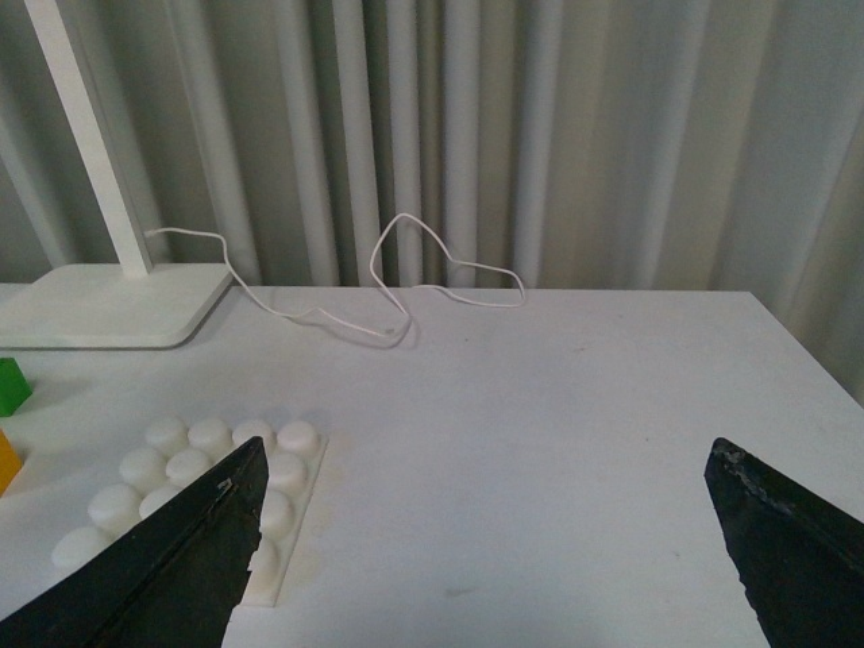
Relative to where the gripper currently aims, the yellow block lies 29.3 cm left and 18.8 cm down.
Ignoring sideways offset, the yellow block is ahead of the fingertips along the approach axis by 18.8 cm.
